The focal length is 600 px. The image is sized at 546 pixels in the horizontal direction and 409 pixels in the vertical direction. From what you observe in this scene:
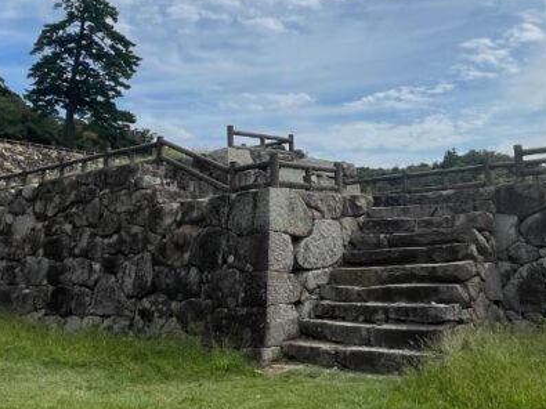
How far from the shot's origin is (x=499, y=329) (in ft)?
23.2

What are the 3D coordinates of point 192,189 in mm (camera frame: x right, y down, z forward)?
(-1421, -294, 11122)

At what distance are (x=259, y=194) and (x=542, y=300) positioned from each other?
157 inches

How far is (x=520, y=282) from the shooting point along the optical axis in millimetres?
7944

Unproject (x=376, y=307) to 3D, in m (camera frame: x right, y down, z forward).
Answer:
(1.35, 1.29, 7.65)

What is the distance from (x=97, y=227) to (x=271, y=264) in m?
3.96

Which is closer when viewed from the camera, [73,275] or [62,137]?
[73,275]

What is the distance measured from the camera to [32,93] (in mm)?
39354

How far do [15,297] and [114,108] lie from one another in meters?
29.8

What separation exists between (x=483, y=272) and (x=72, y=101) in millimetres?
36010

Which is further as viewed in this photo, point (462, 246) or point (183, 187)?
point (183, 187)

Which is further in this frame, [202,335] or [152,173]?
[152,173]

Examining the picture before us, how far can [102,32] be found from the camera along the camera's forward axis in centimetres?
3963

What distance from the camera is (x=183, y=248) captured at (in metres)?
8.94

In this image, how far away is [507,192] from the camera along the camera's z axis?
8.33m

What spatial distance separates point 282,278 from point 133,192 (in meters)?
3.29

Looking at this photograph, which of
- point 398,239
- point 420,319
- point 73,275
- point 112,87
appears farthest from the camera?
point 112,87

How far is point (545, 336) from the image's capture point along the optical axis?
665cm

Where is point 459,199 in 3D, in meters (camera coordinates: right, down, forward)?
(3.06, -0.09, 9.56)

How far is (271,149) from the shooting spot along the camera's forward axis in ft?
58.5

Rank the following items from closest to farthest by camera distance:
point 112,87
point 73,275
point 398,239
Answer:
point 398,239 → point 73,275 → point 112,87

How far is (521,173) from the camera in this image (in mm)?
9379

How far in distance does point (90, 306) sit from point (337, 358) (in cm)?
478
